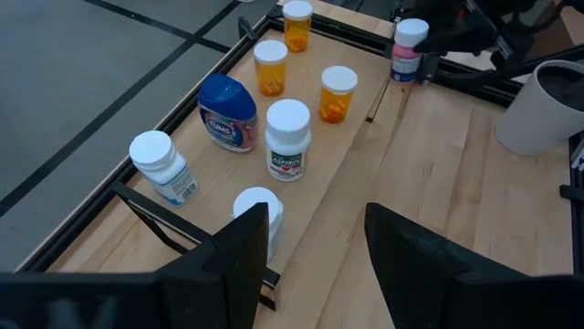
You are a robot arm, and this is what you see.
- Would a person facing the camera see the white bottle at x=157, y=159 to the left of the pinkish bottle at x=412, y=26? Format: JSON
- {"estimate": "no"}
- If a loop walks image rows from top to bottom, which of the pinkish bottle at x=412, y=26 or the white bottle at x=157, y=159 does it hit last? Format: JSON
- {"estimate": "the white bottle"}
- In the camera view, does sliding the pinkish bottle at x=412, y=26 toward the white bottle at x=157, y=159 mean moving it right or left? Format: JSON
- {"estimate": "left"}
